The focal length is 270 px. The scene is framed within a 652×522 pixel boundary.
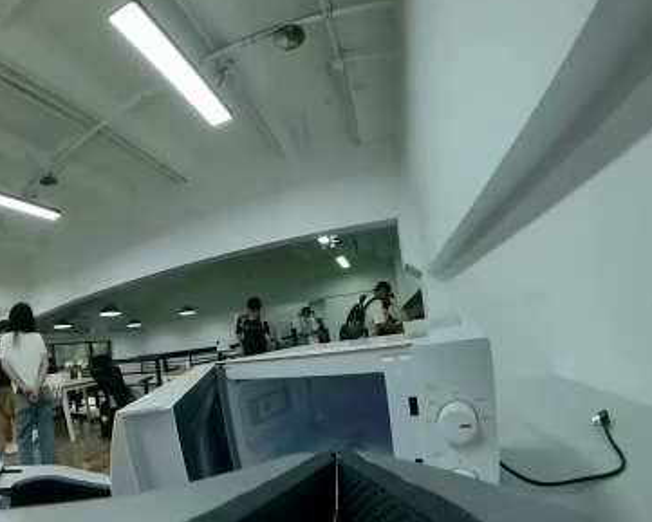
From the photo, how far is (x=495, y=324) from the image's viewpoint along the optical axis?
1.334 meters

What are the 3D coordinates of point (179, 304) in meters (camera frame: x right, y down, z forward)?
(-2.675, 0.713, 4.652)

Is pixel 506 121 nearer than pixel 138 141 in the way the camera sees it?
Yes

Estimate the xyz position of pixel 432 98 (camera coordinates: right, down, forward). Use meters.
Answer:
(0.564, -0.912, 1.387)

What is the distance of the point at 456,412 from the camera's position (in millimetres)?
218

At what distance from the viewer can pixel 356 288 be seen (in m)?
4.474

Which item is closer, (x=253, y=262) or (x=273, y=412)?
(x=273, y=412)

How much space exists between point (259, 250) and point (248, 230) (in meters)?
0.268

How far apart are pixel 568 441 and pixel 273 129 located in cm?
325.6

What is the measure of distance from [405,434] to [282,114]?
3.024m

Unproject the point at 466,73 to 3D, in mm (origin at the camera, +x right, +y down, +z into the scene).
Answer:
(505, -724, 888)

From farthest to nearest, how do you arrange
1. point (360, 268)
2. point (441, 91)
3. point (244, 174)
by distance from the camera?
point (360, 268)
point (244, 174)
point (441, 91)

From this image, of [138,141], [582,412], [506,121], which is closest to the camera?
[582,412]

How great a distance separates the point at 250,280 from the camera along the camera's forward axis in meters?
4.528

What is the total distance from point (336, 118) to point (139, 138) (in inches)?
84.35

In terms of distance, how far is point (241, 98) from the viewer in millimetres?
2445

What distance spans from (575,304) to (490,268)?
2.359ft

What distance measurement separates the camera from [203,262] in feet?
11.102

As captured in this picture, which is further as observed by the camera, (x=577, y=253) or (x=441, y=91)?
(x=441, y=91)

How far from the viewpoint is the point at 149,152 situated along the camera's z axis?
2.959 meters

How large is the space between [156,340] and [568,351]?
5.729 m

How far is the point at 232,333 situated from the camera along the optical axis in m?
4.414

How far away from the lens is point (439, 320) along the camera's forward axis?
6.866 feet
